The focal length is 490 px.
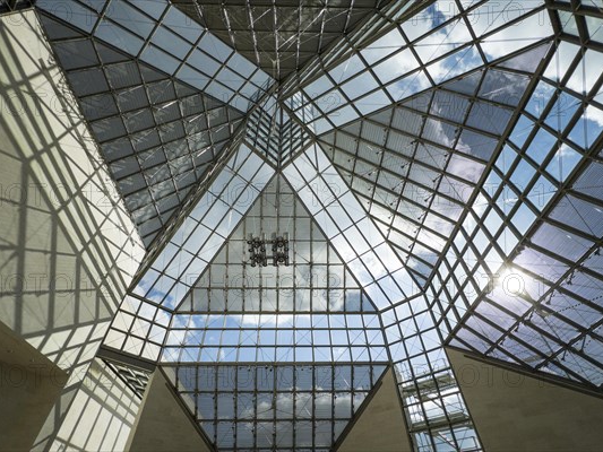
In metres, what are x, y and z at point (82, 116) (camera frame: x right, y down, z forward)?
(-12.52, -6.22, 27.76)

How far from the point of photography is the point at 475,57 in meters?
23.4

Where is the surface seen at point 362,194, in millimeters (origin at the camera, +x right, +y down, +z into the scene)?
(4628, -2358, 37145)

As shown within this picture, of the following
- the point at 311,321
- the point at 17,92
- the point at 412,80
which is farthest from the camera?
the point at 311,321

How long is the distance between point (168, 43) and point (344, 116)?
11.6 m

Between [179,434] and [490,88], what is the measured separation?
3058cm

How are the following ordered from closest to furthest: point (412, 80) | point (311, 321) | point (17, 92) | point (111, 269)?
point (17, 92), point (412, 80), point (111, 269), point (311, 321)

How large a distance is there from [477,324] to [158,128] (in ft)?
82.0

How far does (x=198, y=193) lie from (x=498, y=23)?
894 inches

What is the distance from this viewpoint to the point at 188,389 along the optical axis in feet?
124

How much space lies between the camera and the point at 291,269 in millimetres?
43274

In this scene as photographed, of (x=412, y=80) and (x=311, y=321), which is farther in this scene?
(x=311, y=321)

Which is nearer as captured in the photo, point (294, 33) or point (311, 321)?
point (294, 33)

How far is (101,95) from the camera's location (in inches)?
1087

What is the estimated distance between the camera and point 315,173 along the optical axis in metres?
38.4

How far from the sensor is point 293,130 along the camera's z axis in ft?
121

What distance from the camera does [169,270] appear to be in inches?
1578

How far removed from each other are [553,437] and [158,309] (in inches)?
1190

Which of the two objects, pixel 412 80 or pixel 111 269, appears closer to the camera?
pixel 412 80

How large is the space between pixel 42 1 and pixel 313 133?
18.2m

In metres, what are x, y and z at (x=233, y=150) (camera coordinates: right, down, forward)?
(-4.87, -5.40, 35.04)

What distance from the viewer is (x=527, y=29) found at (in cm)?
2074

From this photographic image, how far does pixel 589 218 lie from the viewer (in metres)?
22.5
